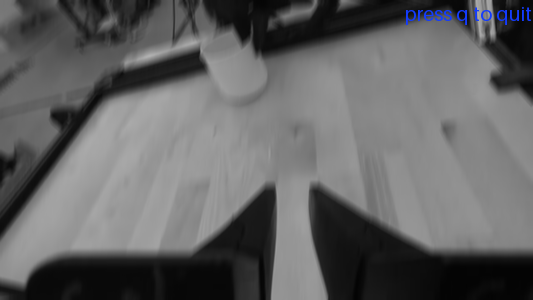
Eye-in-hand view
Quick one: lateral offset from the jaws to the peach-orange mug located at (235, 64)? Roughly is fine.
Measured left/right from the fingertips, the peach-orange mug located at (235, 64) sits 6 centimetres left.
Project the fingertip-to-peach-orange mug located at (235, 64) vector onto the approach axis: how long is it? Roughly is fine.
In the pointing direction, the distance still to close between the jaws and the peach-orange mug located at (235, 64) is 31 centimetres.
